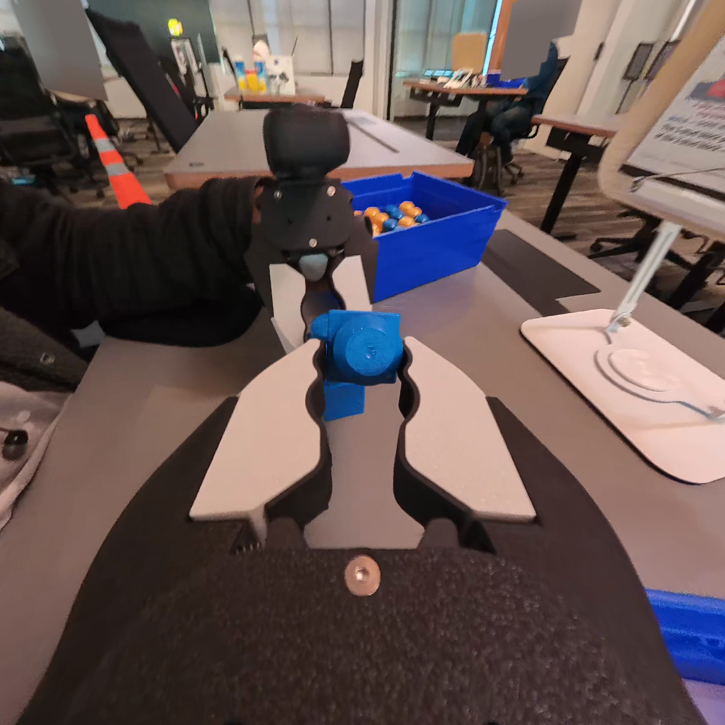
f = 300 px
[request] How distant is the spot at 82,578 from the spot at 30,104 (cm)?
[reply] ~374.5 centimeters
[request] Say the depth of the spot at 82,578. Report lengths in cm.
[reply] 19.7 centimeters or so.
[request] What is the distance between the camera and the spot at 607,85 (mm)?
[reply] I'd say 3736 millimeters.
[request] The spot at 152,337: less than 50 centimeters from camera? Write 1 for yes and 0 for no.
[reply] 1
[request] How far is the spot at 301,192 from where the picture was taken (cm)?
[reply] Its depth is about 22.9 centimeters.
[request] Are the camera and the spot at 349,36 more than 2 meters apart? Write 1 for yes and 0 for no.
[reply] 1
